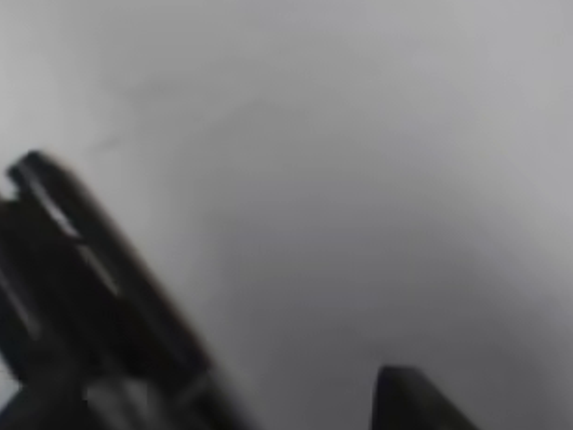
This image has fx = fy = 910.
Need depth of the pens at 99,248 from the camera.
Estimated at 16.2 centimeters.

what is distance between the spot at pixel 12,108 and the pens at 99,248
Straight line: 3.2 centimeters.

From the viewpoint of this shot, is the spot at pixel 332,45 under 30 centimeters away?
yes

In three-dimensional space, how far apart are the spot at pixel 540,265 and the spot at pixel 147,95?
Around 8.2 centimeters.

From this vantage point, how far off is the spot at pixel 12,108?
Somewhere near 16.7 centimeters.

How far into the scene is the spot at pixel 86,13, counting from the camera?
The depth is 17.0 centimeters.

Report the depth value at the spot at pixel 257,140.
Estimated at 17.4 centimeters.

